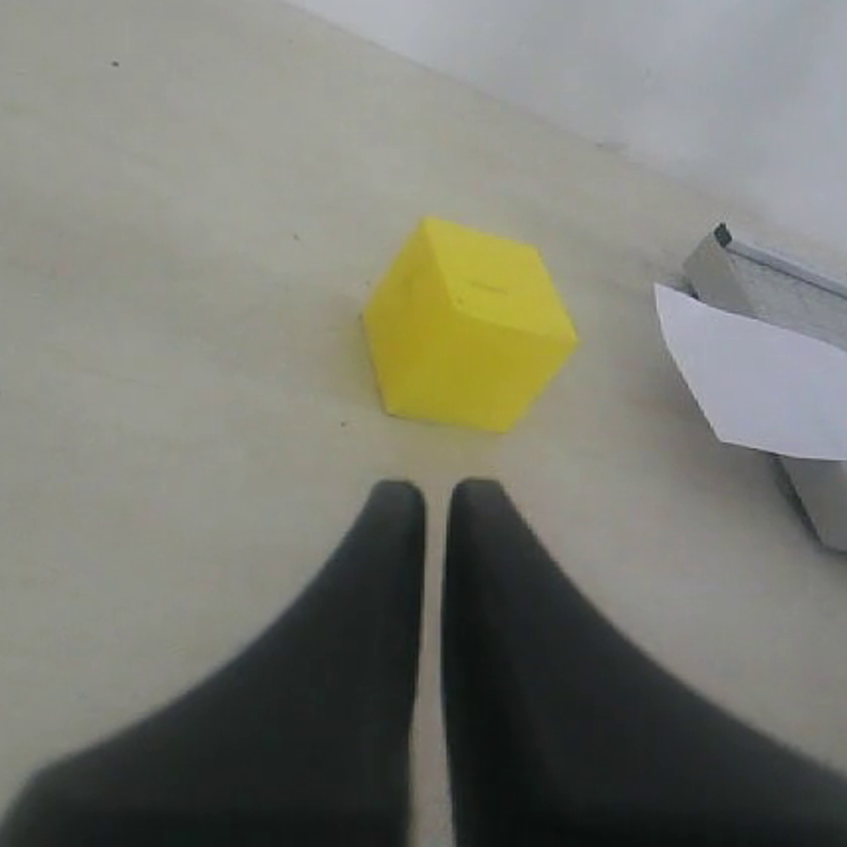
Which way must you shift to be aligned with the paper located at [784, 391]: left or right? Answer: My answer: right.
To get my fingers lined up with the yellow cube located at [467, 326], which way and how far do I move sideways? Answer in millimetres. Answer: 14 millimetres to the right, roughly.
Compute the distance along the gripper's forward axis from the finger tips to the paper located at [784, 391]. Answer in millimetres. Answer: Roughly 356 millimetres.
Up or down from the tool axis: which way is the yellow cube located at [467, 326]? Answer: You'd move down.
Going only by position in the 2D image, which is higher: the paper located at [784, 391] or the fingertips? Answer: The paper located at [784, 391] is higher in the 2D image.
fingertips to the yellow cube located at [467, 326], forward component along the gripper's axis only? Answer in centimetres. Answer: 23.8 centimetres forward.
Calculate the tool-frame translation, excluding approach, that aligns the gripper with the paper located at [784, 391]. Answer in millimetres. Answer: You'd move 187 millimetres to the right and 138 millimetres down.
